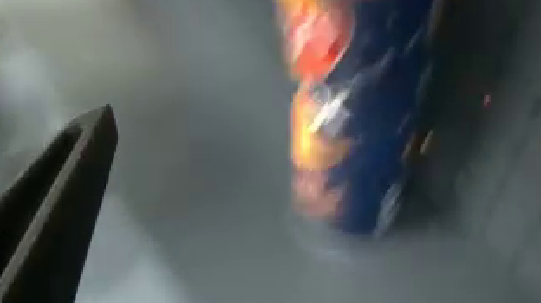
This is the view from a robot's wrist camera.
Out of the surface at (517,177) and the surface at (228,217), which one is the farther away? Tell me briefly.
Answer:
Probably the surface at (228,217).
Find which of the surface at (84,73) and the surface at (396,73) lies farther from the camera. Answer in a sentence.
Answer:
The surface at (84,73) is farther.
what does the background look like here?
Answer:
It's a plain, blurry grey surface.
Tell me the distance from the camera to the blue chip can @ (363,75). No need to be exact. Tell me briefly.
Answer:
Estimated at 215 millimetres.
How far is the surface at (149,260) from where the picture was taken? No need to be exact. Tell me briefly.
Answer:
Depth: 339 millimetres.
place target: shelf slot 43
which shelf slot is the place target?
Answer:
Slot 43
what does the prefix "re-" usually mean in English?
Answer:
It usually means again or back, as in "redo" or "return".
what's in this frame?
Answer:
A blurry close-up of a dark blue can-like object with orange and red patches, with a dark gripper finger at the left edge.
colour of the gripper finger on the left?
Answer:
Dark grey, nearly black
